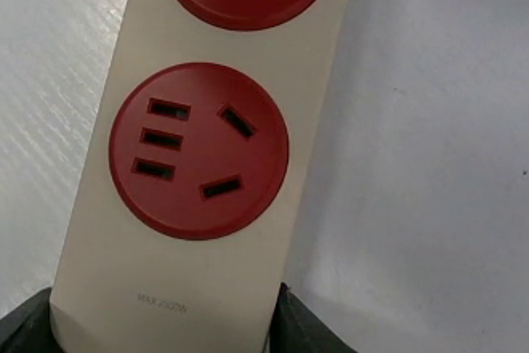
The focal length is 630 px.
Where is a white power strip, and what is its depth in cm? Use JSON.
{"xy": [162, 308], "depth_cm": 12.8}
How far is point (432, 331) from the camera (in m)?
0.150
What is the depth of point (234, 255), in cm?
12.8
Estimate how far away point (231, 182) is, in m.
0.127
